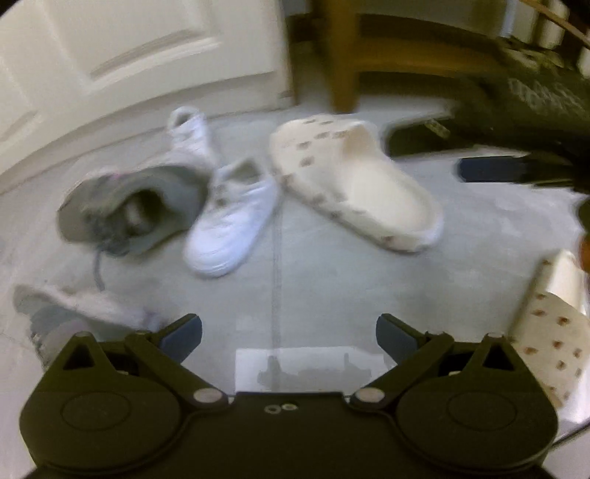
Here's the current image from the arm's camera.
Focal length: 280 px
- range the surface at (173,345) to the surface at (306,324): 17.0 cm
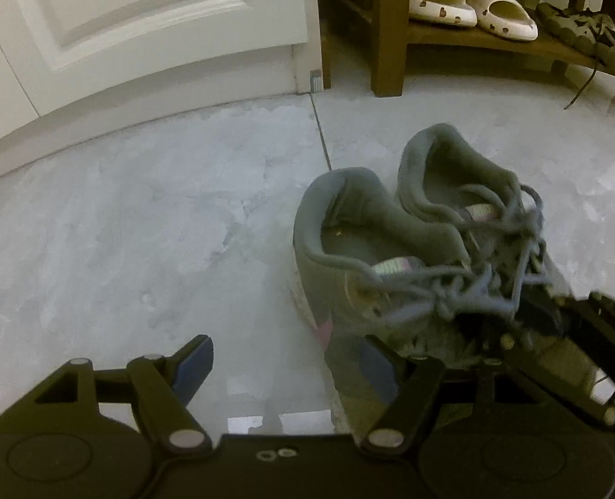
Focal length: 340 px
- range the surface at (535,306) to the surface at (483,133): 31.8 cm
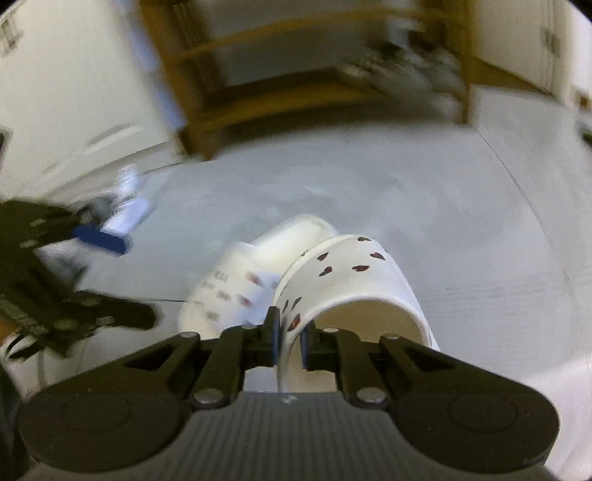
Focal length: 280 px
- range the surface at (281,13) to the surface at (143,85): 47.7 cm
